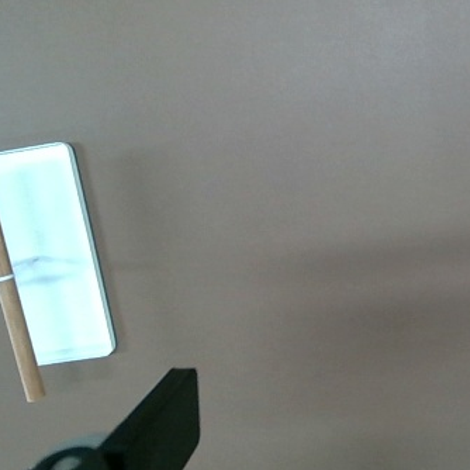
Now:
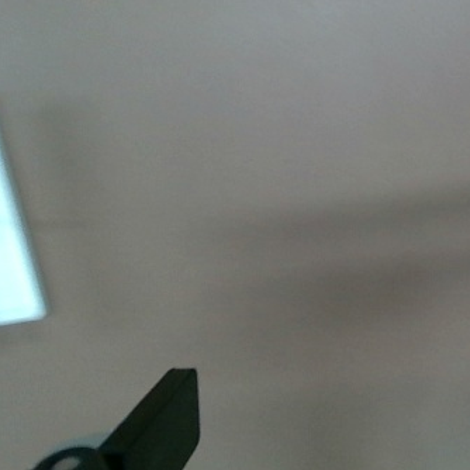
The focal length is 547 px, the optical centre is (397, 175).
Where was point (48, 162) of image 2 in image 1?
[126, 207]
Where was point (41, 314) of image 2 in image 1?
[110, 351]
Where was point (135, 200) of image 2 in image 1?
[204, 244]
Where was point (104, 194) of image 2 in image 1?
[175, 238]
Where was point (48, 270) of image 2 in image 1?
[120, 310]
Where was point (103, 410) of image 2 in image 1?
hidden
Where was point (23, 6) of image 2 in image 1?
[112, 64]
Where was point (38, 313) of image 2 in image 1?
[108, 350]
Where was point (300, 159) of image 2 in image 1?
[361, 207]
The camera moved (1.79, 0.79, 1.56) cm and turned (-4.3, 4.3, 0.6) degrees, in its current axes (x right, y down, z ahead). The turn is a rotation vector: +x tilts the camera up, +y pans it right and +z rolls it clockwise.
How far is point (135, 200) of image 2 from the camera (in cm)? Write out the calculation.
Match in image 1: (204, 244)
Lens distortion: small
Corrected for the turn = (204, 244) rotated by (4.3, -4.3, -0.6) degrees = (159, 206)
Shift in x = 159 - 135 = 24 px
Pixels from centre = 159 - 397 = -238 px
Depth = (focal length * move right - pixels from centre * move ahead) / shift = (547 * 1.79 - (-238) * 1.56) / 24 = (979.13 - (-371.28)) / 24 = 1350.41 / 24 = 56.3 cm
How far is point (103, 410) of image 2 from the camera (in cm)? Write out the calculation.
Match in image 1: hidden, so can't triangulate
Depth by eye ≈ 60.2 cm
